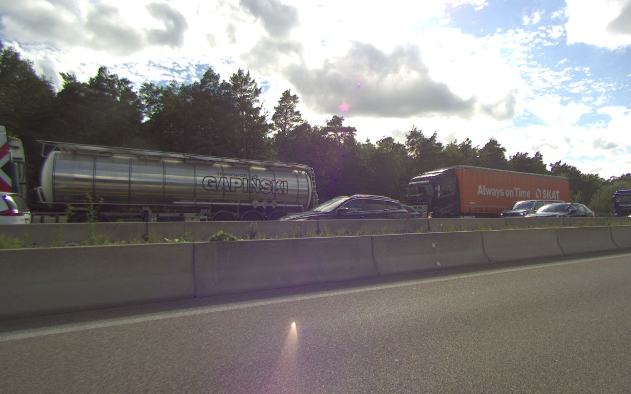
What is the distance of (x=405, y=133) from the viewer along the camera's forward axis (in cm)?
7069

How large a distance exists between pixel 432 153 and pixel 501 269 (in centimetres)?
6770

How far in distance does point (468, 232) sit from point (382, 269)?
118 inches

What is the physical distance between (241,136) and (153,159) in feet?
124

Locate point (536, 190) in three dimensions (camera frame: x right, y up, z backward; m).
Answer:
(17.66, 0.50, -27.52)

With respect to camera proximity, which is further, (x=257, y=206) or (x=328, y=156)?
(x=328, y=156)

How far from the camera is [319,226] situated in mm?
8128

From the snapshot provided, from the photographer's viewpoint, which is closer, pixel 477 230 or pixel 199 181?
pixel 477 230

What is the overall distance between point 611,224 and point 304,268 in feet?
41.1

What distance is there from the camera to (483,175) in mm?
24480

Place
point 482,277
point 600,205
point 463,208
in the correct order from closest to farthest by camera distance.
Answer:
point 482,277, point 463,208, point 600,205

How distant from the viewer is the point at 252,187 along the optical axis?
1686 cm

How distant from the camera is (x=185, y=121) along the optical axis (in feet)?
140

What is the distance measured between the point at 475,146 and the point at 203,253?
81.7 meters

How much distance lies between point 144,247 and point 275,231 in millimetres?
2832

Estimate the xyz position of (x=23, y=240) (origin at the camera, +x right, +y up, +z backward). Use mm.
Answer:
(-4247, -616, -5284)

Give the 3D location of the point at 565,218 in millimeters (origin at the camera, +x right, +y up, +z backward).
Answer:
(9627, -810, -13205)

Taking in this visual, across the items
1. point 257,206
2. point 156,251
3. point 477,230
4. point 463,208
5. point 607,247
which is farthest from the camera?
point 463,208

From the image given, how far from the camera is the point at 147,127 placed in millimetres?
47006

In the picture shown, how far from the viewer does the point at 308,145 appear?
5391 centimetres

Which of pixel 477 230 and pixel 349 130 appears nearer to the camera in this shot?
pixel 477 230

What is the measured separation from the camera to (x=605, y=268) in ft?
26.0

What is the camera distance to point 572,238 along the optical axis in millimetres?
11035
